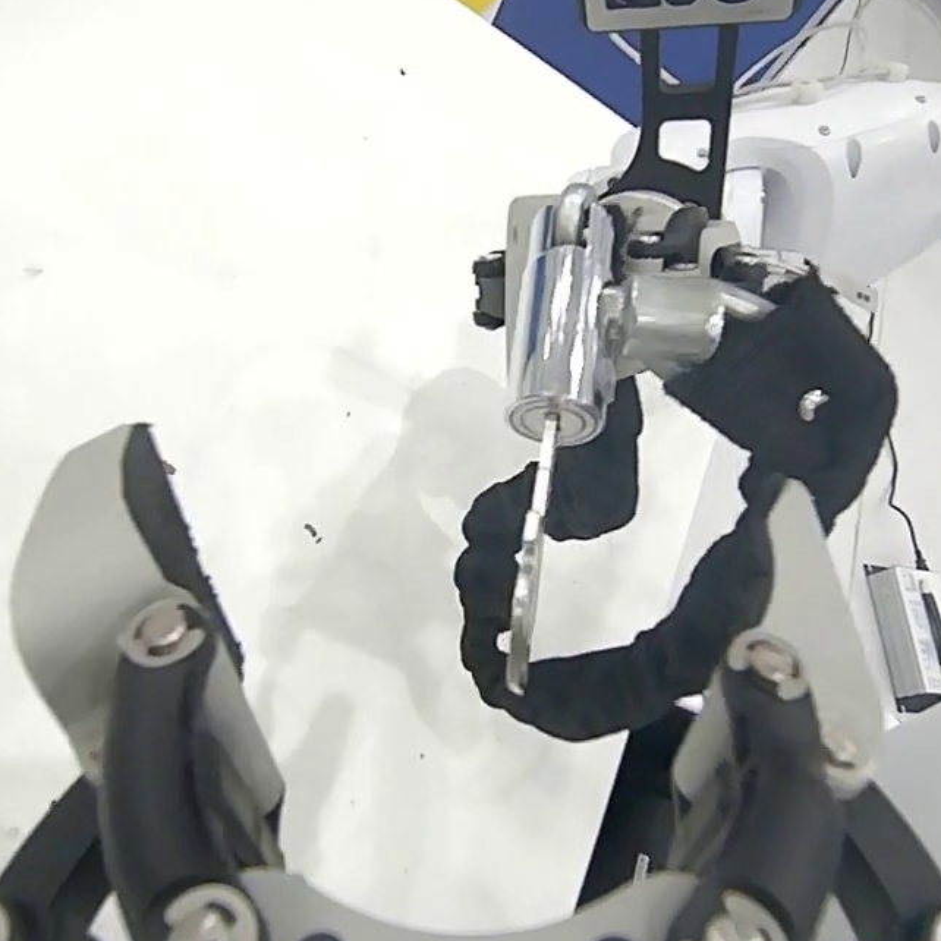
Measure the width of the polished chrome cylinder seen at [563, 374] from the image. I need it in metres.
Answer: 0.017 metres
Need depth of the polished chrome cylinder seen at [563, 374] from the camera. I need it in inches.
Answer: 4.9 inches
